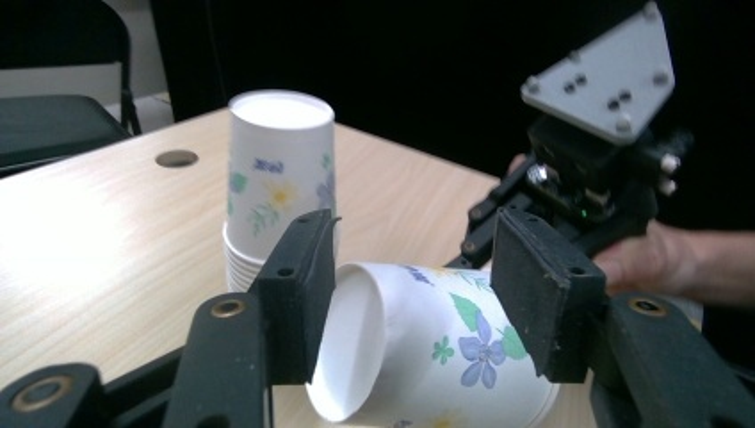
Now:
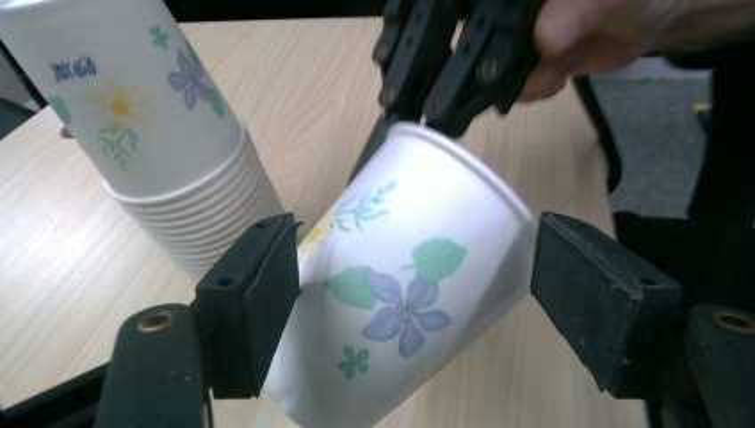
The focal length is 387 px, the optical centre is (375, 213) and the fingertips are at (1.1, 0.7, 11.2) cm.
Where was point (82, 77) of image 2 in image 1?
[271, 173]
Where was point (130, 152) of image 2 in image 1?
[267, 226]
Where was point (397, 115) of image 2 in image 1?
[471, 263]
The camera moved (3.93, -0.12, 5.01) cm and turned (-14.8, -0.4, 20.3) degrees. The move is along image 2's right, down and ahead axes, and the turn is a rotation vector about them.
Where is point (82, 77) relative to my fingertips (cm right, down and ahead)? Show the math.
In image 1: (271, 173)
Lens distortion: small
With the camera's turn undone = (271, 173) rotated by (14.8, 0.4, -20.3) degrees = (243, 111)
Shift in x = 243 - 82 = 161 px
Pixels from centre = 243 - 375 = -132 px
Depth = (focal length × move right - pixels from centre × move ahead) / shift = (387 × 3.93 - (-132) × 5.01) / 161 = (1520.91 - (-661.32)) / 161 = 2182.23 / 161 = 13.6 cm
Right of the camera ≈ -10.5 cm
Down from the camera ≈ -4.8 cm
Offset = (right, down, depth) - fingertips = (-10.5, -4.8, 13.6) - (1.1, 0.7, 11.2) = (-11.6, -5.5, 2.4) cm
Would the fingertips close on that exact spot? no
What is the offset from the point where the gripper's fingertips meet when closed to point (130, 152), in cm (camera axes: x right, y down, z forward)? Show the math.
In image 1: (267, 226)
Lens distortion: small
With the camera's turn undone = (267, 226) rotated by (14.8, 0.4, -20.3) degrees = (262, 164)
Shift in x = 262 - 130 = 132 px
Pixels from centre = 262 - 375 = -113 px
Depth = (focal length × move right - pixels from centre × move ahead) / shift = (387 × 3.93 - (-113) × 5.01) / 132 = (1520.91 - (-566.13)) / 132 = 2087.04 / 132 = 15.8 cm
Right of the camera = (x - centre x) × depth / focal length = (130 - 375) × 15.8 / 387 = -10.0 cm
Down from the camera = (y - centre y) × depth / focal length = (152 - 213) × 15.8 / 387 = -2.5 cm
Offset = (right, down, depth) - fingertips = (-10.0, -2.5, 15.8) - (1.1, 0.7, 11.2) = (-11.1, -3.2, 4.6) cm
Would the fingertips close on that exact spot? no
